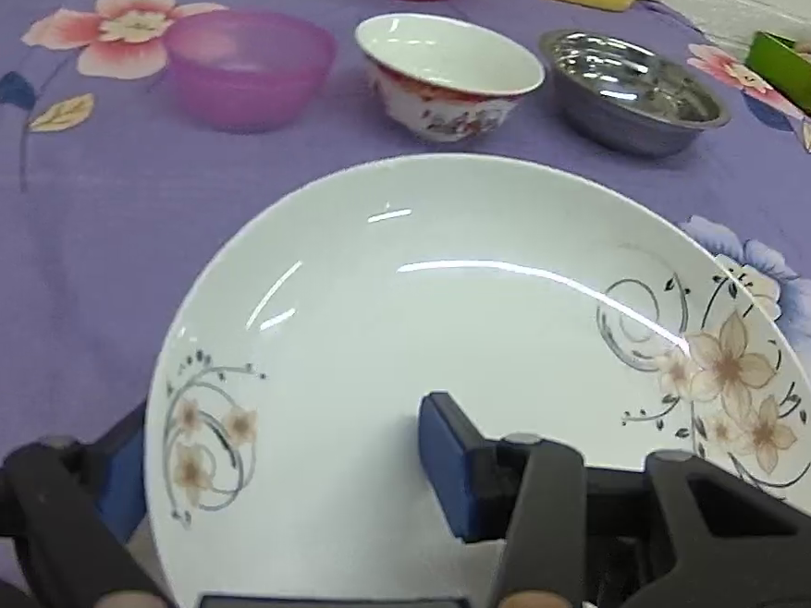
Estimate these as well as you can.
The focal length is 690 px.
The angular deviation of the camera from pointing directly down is 48°.
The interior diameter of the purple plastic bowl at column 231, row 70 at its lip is 0.088 metres.
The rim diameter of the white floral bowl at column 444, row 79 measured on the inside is 0.102 metres.
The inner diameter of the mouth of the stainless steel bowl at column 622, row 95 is 0.126 metres.
